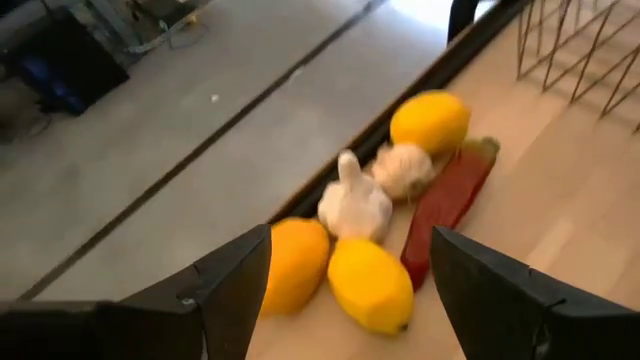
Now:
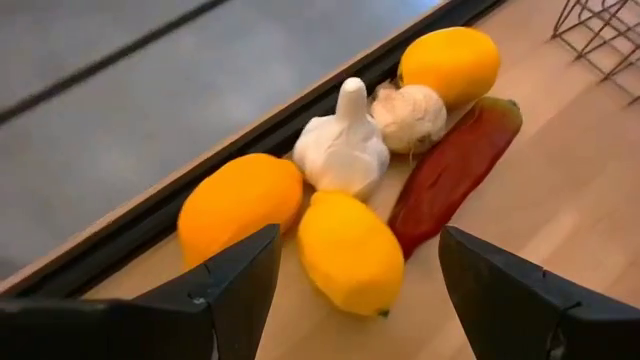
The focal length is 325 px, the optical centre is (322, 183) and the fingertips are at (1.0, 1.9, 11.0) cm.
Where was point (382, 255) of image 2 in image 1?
[392, 279]
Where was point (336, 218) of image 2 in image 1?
[353, 257]
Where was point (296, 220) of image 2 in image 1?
[326, 265]
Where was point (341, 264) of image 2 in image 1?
[360, 291]
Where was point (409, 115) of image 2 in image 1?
[398, 169]
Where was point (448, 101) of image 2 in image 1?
[431, 151]
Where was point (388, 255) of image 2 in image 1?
[397, 278]
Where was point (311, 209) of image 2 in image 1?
[334, 254]
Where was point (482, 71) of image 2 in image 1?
[452, 123]
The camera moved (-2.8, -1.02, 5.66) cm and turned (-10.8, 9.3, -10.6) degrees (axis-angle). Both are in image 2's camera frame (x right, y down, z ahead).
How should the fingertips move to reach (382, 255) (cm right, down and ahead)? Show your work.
Same point in image 1: (392, 279)
Lens distortion: small
With the camera's turn undone = (392, 279) rotated by (10.8, -9.3, 10.6) degrees = (325, 220)
Disparity in x = 325 - 382 = -57 px
Pixels from centre = 325 - 322 = 3 px
Depth = (focal length * move right - pixels from centre * move ahead) / disparity = (325 * (-2.8) - 3 * 5.66) / (-57) = (-910 - 16.98) / (-57) = -926.98 / (-57) = 16.3 cm
Right of the camera = (x - centre x) * depth / focal length = (382 - 322) * 16.3 / 325 = 3.0 cm
Down from the camera = (y - centre y) * depth / focal length = (255 - 183) * 16.3 / 325 = 3.6 cm
Offset = (right, down, depth) - fingertips = (3.0, 3.6, 16.3) - (1.0, 1.9, 11.0) = (2.0, 1.7, 5.3) cm
Between the fingers? no
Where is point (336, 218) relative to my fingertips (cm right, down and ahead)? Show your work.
Same point in image 1: (353, 257)
Lens distortion: small
With the camera's turn undone = (353, 257) rotated by (10.8, -9.3, 10.6) degrees = (292, 194)
Disparity in x = 292 - 336 = -44 px
Pixels from centre = 292 - 322 = -30 px
Depth = (focal length * move right - pixels from centre * move ahead) / disparity = (325 * (-2.8) - (-30) * 5.66) / (-44) = (-910 - (-169.8)) / (-44) = -740.2 / (-44) = 16.8 cm
Right of the camera = (x - centre x) * depth / focal length = (336 - 322) * 16.8 / 325 = 0.7 cm
Down from the camera = (y - centre y) * depth / focal length = (218 - 183) * 16.8 / 325 = 1.8 cm
Offset = (right, down, depth) - fingertips = (0.7, 1.8, 16.8) - (1.0, 1.9, 11.0) = (-0.3, -0.1, 5.8) cm
Between the fingers? no
